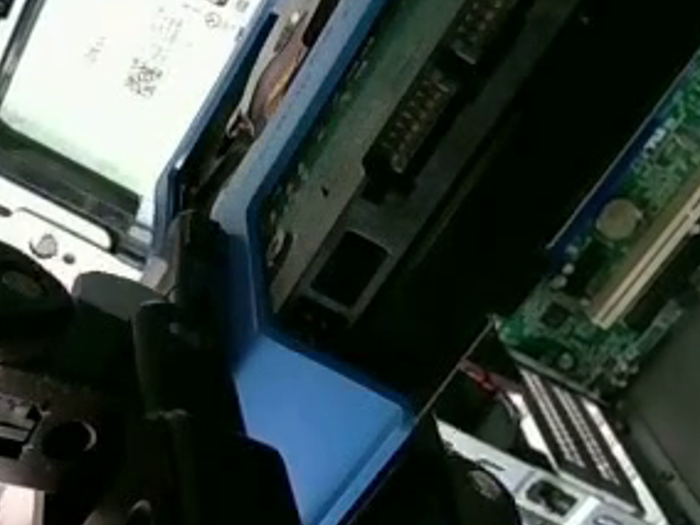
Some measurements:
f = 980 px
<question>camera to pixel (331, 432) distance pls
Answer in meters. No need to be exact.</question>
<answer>0.12</answer>
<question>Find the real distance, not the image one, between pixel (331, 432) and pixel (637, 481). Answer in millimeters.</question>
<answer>366</answer>
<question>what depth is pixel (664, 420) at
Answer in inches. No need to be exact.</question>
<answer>19</answer>
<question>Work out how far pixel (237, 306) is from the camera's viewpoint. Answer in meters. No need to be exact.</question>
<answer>0.13</answer>
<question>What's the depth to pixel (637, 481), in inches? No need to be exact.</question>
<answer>18</answer>
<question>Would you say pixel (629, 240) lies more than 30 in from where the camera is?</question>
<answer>No.</answer>
